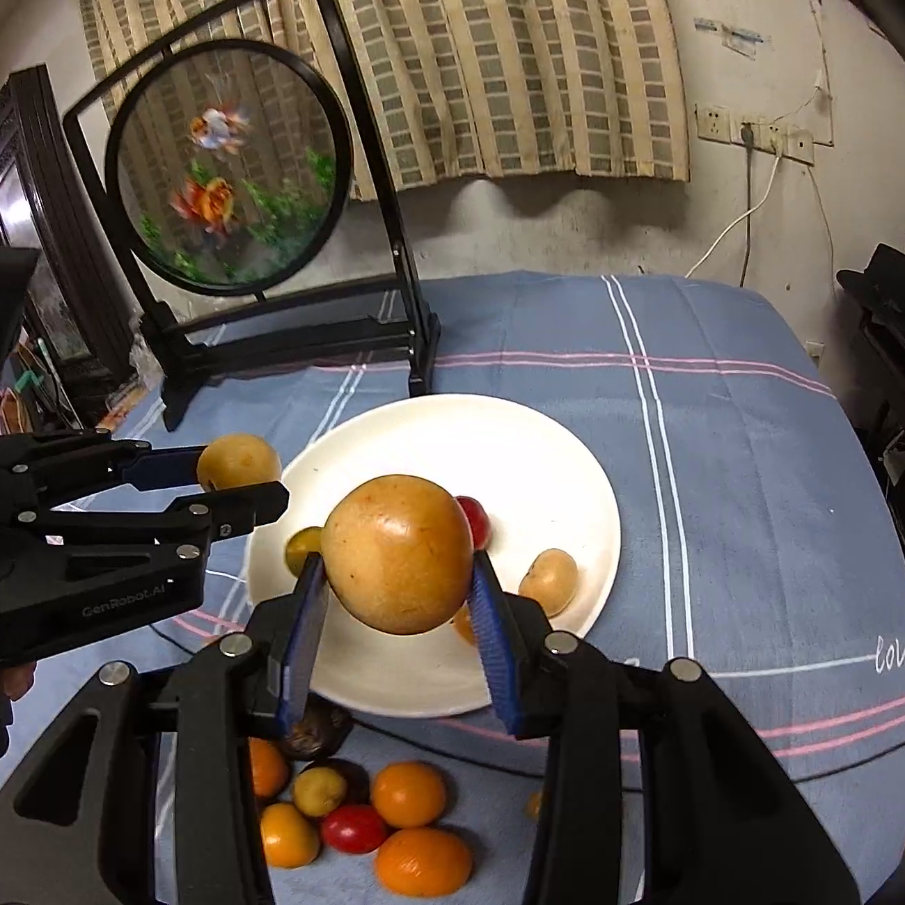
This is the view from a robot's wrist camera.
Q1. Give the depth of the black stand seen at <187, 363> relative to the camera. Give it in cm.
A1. 53.2 cm

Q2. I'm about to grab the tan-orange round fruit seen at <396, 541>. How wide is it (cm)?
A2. 3.9 cm

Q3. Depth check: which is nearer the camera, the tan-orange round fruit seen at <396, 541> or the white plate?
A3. The tan-orange round fruit

